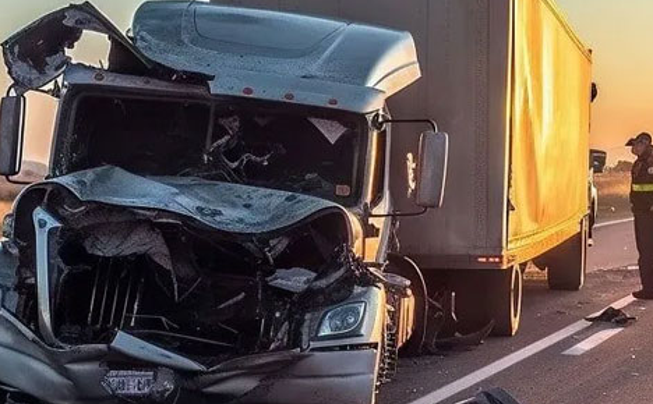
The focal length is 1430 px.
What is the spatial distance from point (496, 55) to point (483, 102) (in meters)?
0.40

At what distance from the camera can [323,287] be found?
8.22 meters

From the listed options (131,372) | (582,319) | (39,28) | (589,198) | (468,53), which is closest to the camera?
(131,372)

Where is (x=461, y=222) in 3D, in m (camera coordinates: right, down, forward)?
(1.10, 0.16, 11.65)

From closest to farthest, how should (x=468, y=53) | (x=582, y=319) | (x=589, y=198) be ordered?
(x=468, y=53), (x=582, y=319), (x=589, y=198)

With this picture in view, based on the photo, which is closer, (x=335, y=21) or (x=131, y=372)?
(x=131, y=372)

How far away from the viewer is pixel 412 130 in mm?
11345

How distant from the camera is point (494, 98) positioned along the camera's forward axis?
11705 mm

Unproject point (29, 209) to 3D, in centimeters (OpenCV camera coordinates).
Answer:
(-168, 4, 838)

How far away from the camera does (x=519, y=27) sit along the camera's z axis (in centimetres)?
1213

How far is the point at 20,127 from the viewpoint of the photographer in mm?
9317

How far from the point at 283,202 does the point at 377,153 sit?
62.2 inches

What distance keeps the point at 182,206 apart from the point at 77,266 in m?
0.67

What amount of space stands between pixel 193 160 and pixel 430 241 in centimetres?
285

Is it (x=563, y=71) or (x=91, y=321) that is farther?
(x=563, y=71)

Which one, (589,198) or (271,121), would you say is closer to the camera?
(271,121)

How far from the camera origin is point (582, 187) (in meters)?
18.7

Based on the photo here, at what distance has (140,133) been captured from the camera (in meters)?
9.58

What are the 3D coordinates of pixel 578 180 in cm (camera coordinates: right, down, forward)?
(319, -28, 1803)

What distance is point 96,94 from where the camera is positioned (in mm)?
9576

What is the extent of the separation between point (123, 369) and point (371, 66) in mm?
3175

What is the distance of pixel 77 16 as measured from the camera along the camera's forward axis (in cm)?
909

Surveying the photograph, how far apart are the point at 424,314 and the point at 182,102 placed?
304 centimetres
